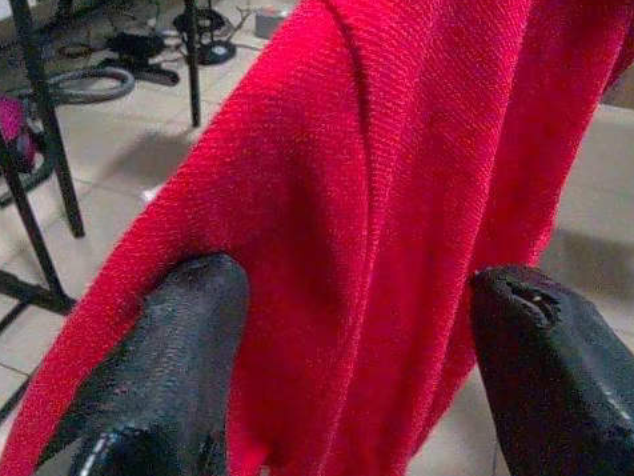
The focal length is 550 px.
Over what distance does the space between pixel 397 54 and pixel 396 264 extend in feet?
0.209

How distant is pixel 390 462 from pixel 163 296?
140 millimetres

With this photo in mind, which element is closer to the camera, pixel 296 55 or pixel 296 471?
pixel 296 55

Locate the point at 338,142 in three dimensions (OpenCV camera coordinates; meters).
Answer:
(0.004, -0.016, 0.093)

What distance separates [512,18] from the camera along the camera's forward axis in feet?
0.336

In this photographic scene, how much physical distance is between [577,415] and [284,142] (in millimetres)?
58

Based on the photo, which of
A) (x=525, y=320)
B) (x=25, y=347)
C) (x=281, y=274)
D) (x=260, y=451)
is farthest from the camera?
(x=25, y=347)

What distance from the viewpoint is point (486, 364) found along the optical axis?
9.2cm

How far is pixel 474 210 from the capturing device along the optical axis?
12.8 centimetres

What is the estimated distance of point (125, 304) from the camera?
8.7 cm

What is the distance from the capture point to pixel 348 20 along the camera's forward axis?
0.086 m

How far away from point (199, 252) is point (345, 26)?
4.4 cm

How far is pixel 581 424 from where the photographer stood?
0.206 ft

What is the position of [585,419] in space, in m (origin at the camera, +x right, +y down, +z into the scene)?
(0.031, 0.021, 0.062)

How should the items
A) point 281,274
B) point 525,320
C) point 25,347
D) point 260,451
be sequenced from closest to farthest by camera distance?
point 525,320, point 281,274, point 260,451, point 25,347

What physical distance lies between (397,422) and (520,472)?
0.104 meters

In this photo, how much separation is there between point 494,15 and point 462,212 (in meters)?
0.045

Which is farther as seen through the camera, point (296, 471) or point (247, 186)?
point (296, 471)

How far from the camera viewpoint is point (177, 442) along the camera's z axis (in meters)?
0.060

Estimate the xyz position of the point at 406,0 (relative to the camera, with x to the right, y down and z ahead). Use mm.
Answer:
(15, -39, 90)

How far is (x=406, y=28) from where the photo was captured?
0.298 feet

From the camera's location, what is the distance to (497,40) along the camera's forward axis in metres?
0.103

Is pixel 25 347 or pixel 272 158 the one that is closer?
pixel 272 158
